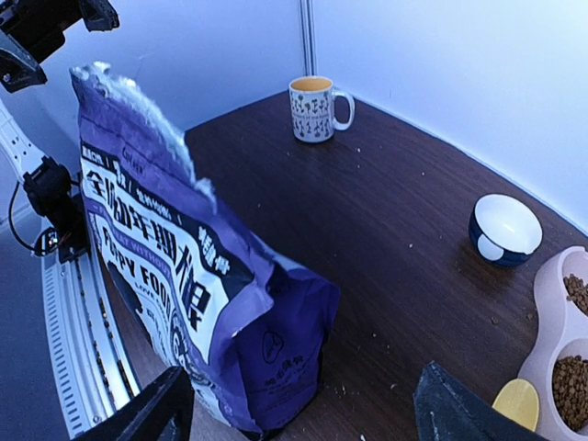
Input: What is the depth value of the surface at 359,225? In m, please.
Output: 0.471
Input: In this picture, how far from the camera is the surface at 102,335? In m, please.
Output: 0.361
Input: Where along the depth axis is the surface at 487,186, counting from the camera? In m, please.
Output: 0.512
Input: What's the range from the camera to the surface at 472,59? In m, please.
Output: 0.491
